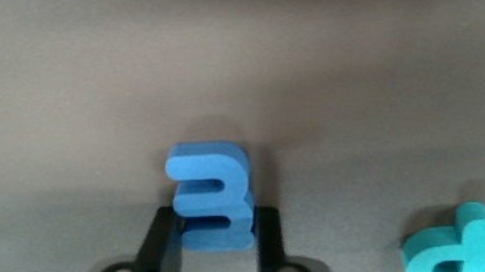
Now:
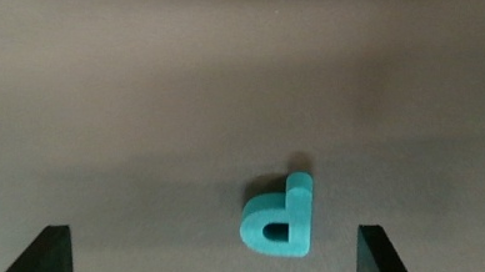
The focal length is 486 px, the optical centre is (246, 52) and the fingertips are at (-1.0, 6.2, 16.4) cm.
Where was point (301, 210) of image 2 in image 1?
[480, 245]
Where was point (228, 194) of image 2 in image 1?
[385, 229]
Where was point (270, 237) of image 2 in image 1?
out of view
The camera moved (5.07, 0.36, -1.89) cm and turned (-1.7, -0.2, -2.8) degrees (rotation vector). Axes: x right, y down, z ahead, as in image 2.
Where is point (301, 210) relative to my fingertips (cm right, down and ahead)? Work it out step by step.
Same point in image 1: (480, 245)
Lens distortion: small
With the camera's turn undone = (480, 245) rotated by (1.7, 0.2, 2.8) degrees = (470, 240)
Disparity in x = 470 - 301 = 169 px
Pixels from centre = 470 - 246 = 224 px
Depth = (focal length * move right - pixels from centre * move ahead) / disparity = (486 * 5.07 - 224 * (-1.89)) / 169 = (2464.02 - (-423.36)) / 169 = 2887.38 / 169 = 17.1 cm
Right of the camera = (x - centre x) * depth / focal length = (301 - 246) * 17.1 / 486 = 1.9 cm
Down from the camera = (y - centre y) * depth / focal length = (210 - 52) * 17.1 / 486 = 5.6 cm
Offset = (right, down, depth) - fingertips = (1.9, 5.6, 17.1) - (-1.0, 6.2, 16.4) = (2.9, -0.6, 0.7) cm
Between the fingers? maybe
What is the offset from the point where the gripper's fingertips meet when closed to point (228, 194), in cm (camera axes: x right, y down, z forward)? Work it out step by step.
Same point in image 1: (385, 229)
Lens distortion: small
With the camera's turn undone = (385, 229) rotated by (1.7, 0.2, 2.8) degrees = (377, 220)
Disparity in x = 377 - 228 = 149 px
Pixels from centre = 377 - 246 = 131 px
Depth = (focal length * move right - pixels from centre * move ahead) / disparity = (486 * 5.07 - 131 * (-1.89)) / 149 = (2464.02 - (-247.59)) / 149 = 2711.61 / 149 = 18.2 cm
Right of the camera = (x - centre x) * depth / focal length = (228 - 246) * 18.2 / 486 = -0.7 cm
Down from the camera = (y - centre y) * depth / focal length = (194 - 52) * 18.2 / 486 = 5.3 cm
Offset = (right, down, depth) - fingertips = (-0.7, 5.3, 18.2) - (-1.0, 6.2, 16.4) = (0.3, -0.9, 1.8) cm
Between the fingers? no
